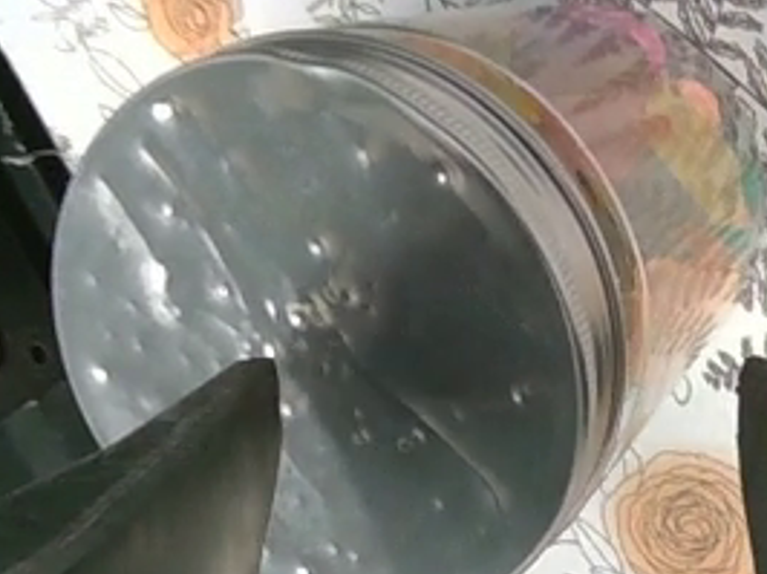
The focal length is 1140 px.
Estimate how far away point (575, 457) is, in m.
0.147
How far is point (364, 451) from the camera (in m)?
0.155
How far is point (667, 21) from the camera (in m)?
0.232
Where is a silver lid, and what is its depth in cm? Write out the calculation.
Pixel: (301, 203)
Edge pixels: (122, 111), (557, 524)
Apparent size = √((557 - 122)² + (524 - 111)²) = 600 px
Real size ≈ 8.3 cm
Distance from the camera = focal length × real size / apparent size = 1140 × 8.3 / 600 = 15.8 cm
